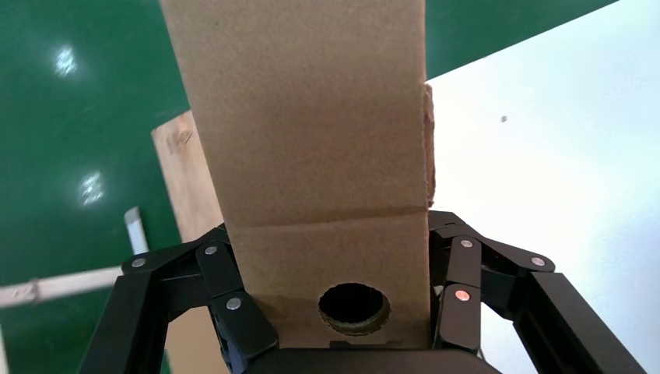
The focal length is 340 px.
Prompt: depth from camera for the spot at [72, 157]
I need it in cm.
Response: Roughly 64.3 cm.

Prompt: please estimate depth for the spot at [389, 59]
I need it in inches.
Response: Somewhere near 3.0 in.

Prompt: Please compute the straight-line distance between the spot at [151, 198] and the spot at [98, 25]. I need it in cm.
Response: I get 33.7 cm.

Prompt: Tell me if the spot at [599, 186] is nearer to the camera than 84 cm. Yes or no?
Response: Yes

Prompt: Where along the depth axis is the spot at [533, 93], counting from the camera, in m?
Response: Maybe 0.477 m.

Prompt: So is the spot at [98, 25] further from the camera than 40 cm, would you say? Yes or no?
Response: Yes

